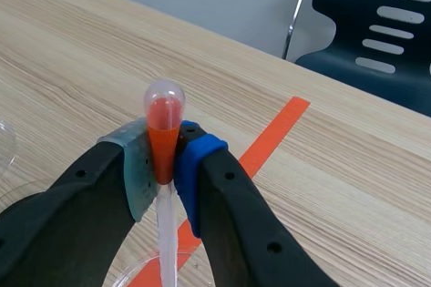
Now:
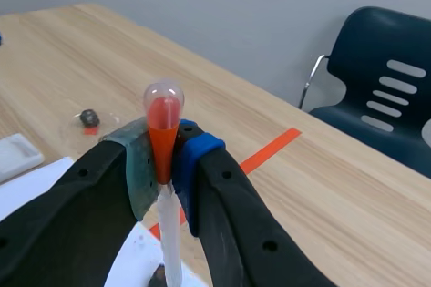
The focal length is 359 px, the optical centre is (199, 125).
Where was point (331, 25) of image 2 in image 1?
out of view
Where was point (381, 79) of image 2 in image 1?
[379, 10]
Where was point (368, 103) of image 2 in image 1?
[364, 42]
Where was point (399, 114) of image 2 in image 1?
[402, 50]
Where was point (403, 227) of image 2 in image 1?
out of view
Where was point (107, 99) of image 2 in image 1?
out of view
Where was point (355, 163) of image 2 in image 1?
[400, 142]
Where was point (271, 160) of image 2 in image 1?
[272, 160]
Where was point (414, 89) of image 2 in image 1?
[420, 18]
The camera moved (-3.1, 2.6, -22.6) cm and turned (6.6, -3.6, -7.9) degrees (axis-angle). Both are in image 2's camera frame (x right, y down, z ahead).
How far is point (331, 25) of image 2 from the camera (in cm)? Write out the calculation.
Same point in image 1: out of view, so can't triangulate
Depth ≈ 116.7 cm
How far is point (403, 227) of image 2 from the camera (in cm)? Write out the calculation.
Same point in image 1: out of view, so can't triangulate
Depth ≈ 46.9 cm
